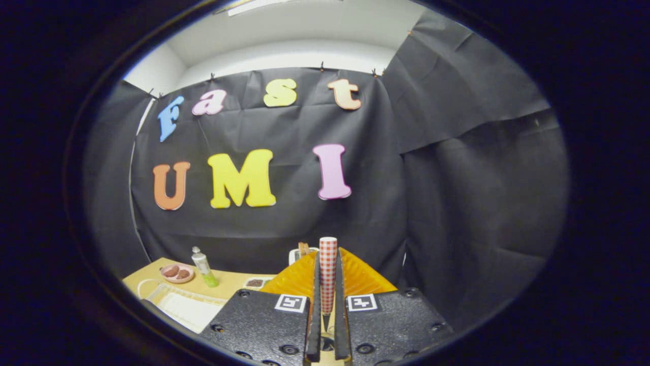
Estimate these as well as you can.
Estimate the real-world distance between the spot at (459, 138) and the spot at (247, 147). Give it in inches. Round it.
I get 36 in.
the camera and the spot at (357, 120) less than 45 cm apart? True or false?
False.
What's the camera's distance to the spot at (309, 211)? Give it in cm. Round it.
It's roughly 75 cm from the lens.
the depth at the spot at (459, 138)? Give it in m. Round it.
Roughly 0.43 m.
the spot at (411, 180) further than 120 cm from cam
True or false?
False.
